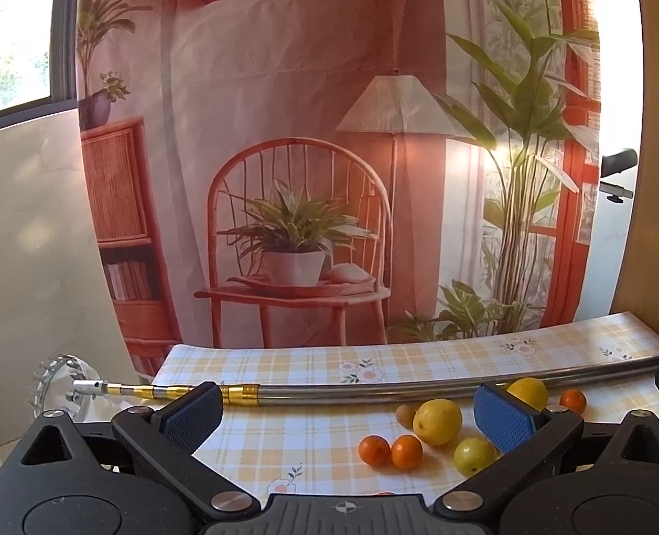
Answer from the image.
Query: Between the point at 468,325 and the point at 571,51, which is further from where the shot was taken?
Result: the point at 468,325
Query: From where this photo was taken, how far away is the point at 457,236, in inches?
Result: 33.1 inches
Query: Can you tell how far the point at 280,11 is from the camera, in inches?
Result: 26.6 inches
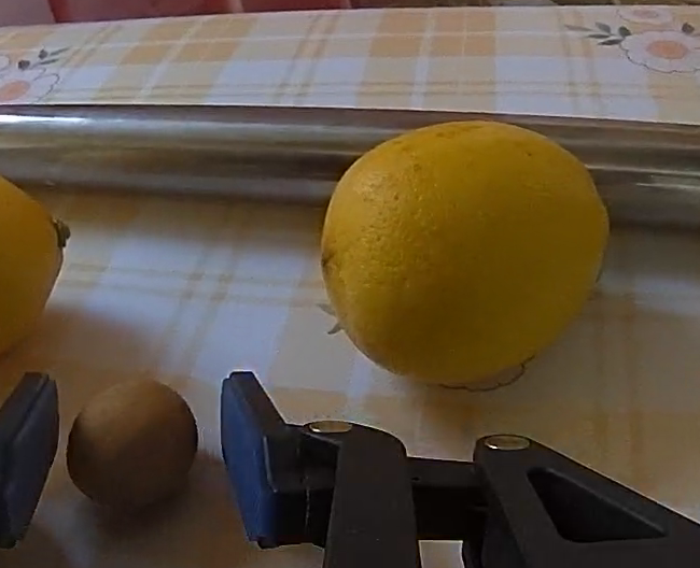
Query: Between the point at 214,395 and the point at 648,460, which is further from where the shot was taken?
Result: the point at 214,395
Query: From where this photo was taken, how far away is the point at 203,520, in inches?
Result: 6.3 inches
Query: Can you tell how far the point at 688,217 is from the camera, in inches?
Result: 7.7 inches
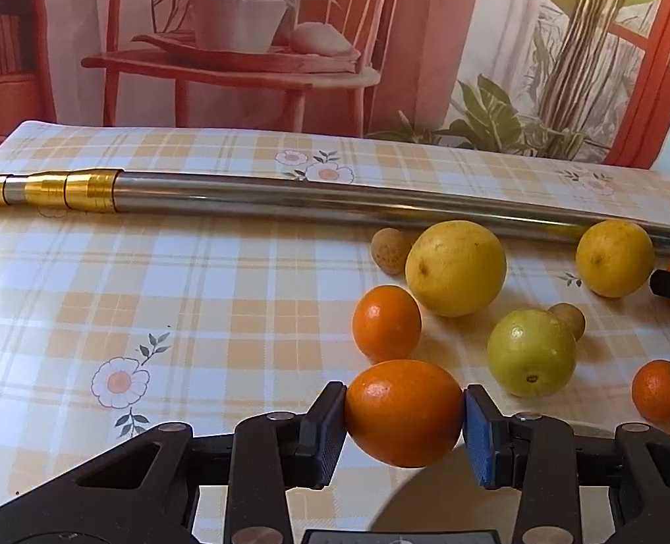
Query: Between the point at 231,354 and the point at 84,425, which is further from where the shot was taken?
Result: the point at 231,354
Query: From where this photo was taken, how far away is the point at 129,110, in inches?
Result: 28.6 inches
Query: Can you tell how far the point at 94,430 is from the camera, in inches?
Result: 8.2 inches
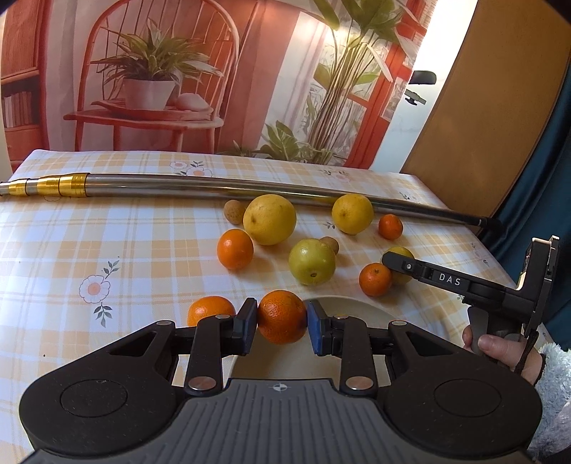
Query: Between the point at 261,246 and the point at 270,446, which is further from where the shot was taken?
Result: the point at 261,246
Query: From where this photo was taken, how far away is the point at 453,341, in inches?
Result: 10.5 inches
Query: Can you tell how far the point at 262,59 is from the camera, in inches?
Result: 22.0 inches
